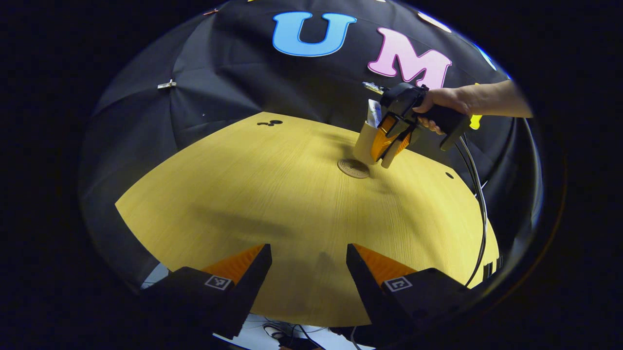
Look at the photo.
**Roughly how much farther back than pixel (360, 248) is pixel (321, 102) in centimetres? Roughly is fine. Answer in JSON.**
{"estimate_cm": 45}

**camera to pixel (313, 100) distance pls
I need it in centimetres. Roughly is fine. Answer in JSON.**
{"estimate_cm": 59}

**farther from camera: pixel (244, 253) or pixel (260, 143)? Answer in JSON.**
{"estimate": "pixel (260, 143)"}

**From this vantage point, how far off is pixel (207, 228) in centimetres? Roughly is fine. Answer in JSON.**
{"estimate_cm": 18}

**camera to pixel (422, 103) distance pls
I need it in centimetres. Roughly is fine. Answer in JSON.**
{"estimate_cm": 20}

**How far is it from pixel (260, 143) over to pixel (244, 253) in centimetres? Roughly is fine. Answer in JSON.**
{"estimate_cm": 36}

